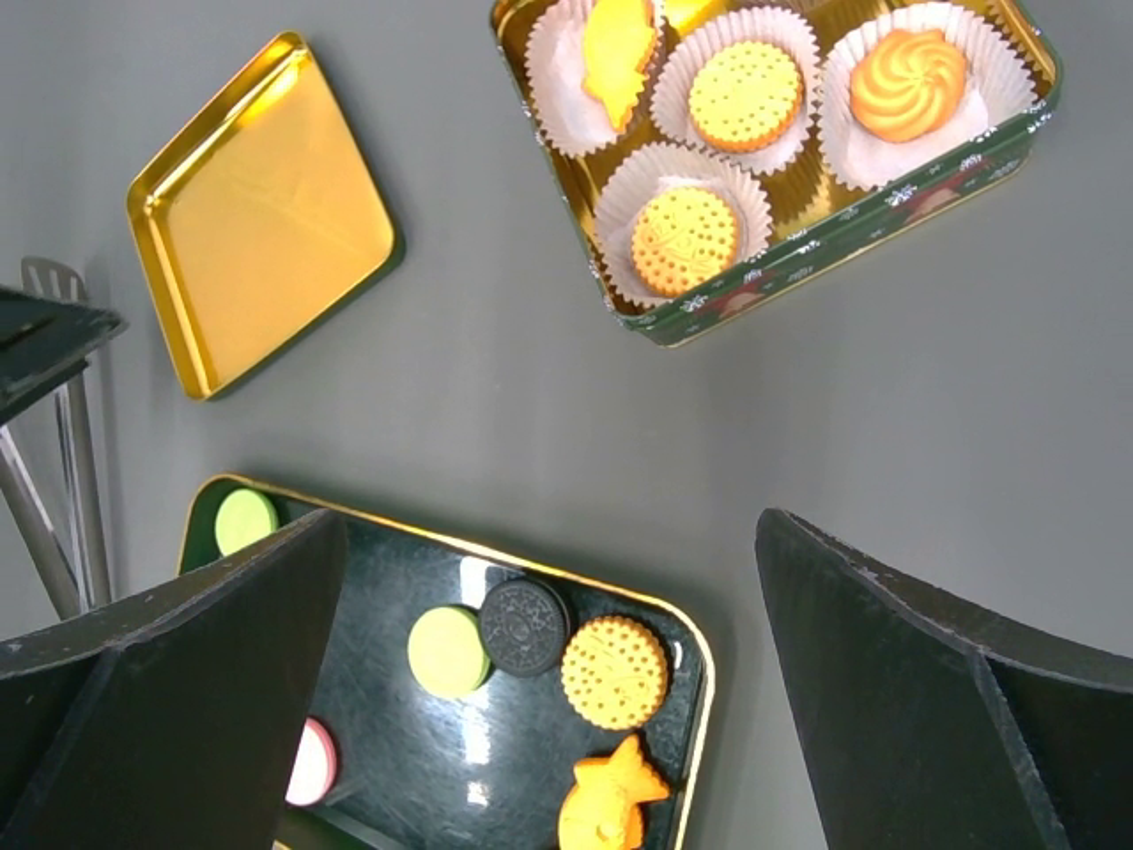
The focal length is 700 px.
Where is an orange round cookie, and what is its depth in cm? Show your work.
Position in the image: (685, 231)
Edges: (634, 263), (732, 210)
Apparent span = sqrt((732 - 634)^2 + (263 - 210)^2) = 111 px
Real span: about 4.7 cm
Distance from the camera = focal length * real span / apparent span = 700 * 4.7 / 111 = 29.6 cm
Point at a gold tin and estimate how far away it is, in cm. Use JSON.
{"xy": [261, 222], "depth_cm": 43.1}
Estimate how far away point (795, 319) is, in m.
0.30
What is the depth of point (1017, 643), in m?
0.08
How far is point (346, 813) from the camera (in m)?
0.37
